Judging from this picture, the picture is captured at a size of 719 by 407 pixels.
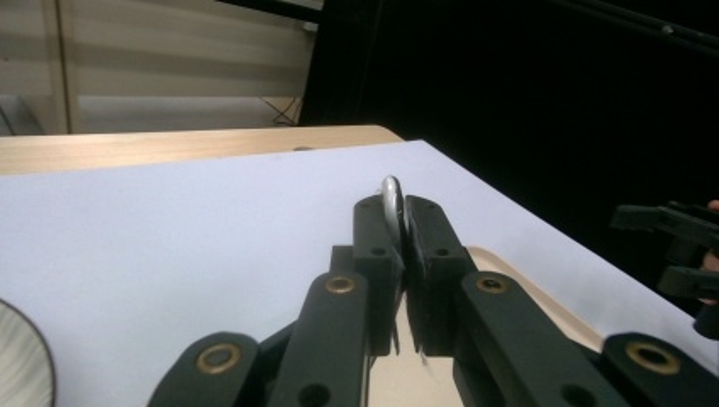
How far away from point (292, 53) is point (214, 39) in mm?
377

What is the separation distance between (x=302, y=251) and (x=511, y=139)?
0.953m

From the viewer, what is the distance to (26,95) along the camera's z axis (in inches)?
46.50

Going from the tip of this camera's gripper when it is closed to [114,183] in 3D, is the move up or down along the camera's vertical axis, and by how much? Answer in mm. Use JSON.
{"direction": "up", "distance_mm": 25}

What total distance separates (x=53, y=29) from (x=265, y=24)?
2.324 ft

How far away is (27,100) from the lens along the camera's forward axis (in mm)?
1185

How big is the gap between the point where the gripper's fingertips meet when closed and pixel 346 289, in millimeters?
45

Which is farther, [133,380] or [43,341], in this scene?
[133,380]

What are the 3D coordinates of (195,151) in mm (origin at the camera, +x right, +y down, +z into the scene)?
(-198, -63, 443)

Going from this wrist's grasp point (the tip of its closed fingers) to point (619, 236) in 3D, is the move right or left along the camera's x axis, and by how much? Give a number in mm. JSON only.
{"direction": "right", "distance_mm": 655}

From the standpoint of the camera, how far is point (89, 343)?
209mm

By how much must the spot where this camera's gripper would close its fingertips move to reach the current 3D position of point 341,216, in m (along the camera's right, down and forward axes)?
(-0.029, 0.006, 0.285)

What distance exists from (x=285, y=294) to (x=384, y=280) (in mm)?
223

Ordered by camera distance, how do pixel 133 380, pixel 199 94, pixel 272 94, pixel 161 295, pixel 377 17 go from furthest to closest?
pixel 272 94 → pixel 199 94 → pixel 377 17 → pixel 161 295 → pixel 133 380

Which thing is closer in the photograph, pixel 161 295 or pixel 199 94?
pixel 161 295

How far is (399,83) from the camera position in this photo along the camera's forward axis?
1420 mm

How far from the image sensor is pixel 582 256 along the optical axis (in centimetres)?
51.3

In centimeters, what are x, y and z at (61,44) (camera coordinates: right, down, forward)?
(-88.8, -47.4, 108.8)

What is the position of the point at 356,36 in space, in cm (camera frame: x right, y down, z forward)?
(-1.1, -62.3, 136.6)

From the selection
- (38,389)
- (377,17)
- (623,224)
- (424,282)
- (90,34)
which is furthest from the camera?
(377,17)

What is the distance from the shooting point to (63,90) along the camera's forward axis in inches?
45.25

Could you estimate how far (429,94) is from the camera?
1318 mm

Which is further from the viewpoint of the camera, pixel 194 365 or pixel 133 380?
pixel 133 380

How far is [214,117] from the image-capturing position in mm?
1702

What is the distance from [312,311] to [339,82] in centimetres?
149.1

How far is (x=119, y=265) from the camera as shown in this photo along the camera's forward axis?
0.256 m

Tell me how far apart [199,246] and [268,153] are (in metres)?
0.230
